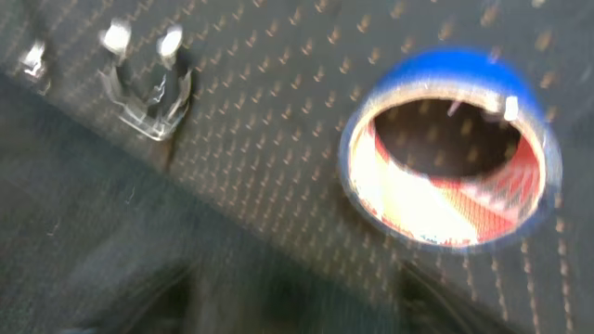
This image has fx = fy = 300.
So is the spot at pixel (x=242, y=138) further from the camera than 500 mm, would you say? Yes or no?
No

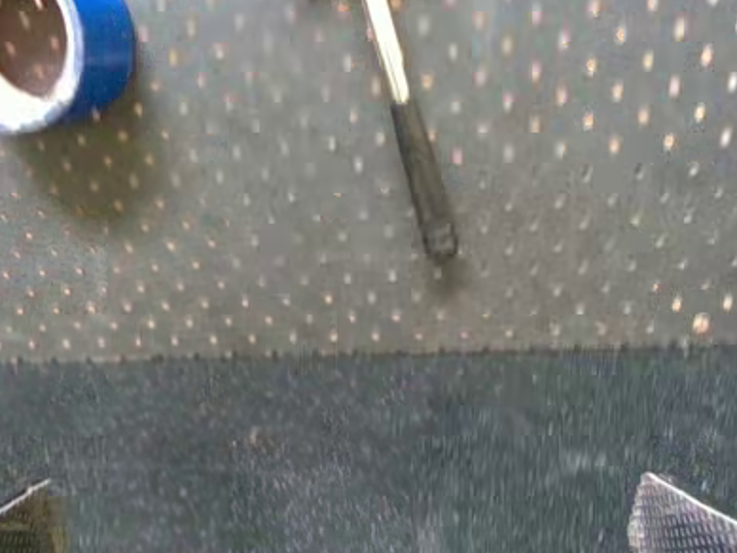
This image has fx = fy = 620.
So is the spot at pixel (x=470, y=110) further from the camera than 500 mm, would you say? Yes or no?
No

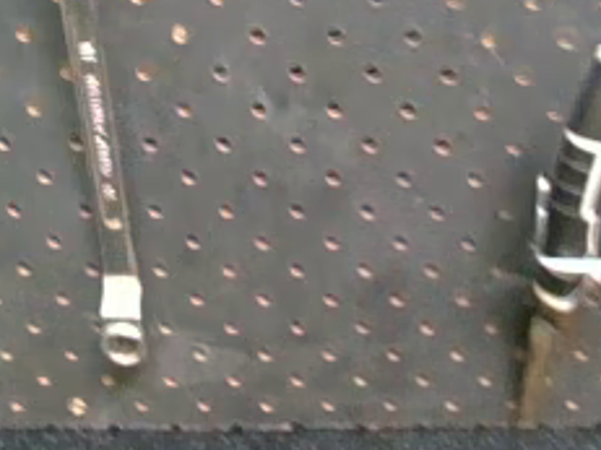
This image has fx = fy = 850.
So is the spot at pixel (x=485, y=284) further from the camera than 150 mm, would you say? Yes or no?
Yes

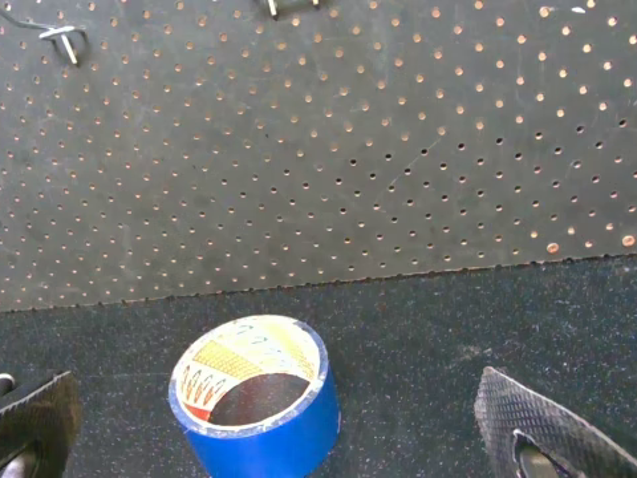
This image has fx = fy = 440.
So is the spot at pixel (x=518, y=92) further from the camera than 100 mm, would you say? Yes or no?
Yes

